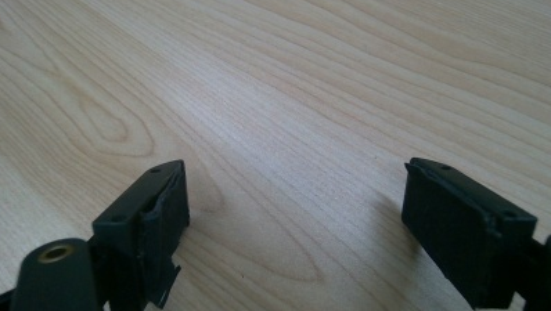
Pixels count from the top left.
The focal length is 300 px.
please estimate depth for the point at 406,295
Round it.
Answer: 4 inches
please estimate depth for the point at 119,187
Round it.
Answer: 4 inches
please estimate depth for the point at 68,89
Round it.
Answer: 5 inches
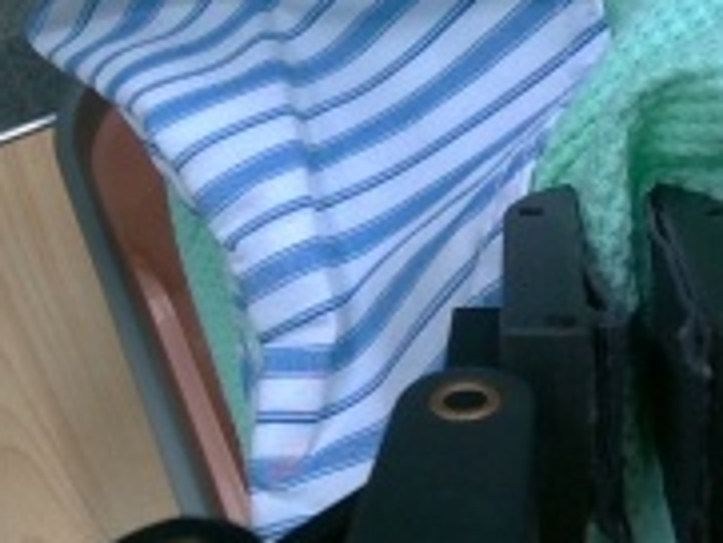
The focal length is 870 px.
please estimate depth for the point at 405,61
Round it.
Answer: 5 inches
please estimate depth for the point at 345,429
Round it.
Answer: 5 inches
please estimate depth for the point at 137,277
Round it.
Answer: 8 inches
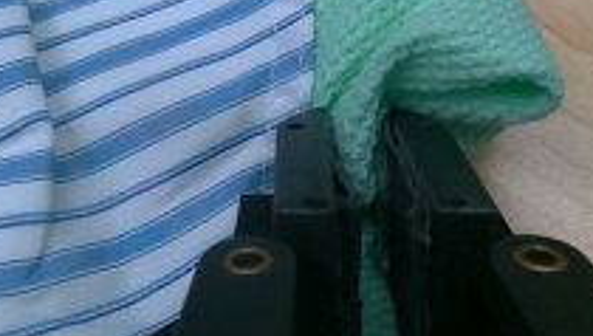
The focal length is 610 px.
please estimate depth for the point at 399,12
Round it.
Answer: 4 inches
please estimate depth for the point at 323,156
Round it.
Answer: 3 inches
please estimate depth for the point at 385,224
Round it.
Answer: 4 inches
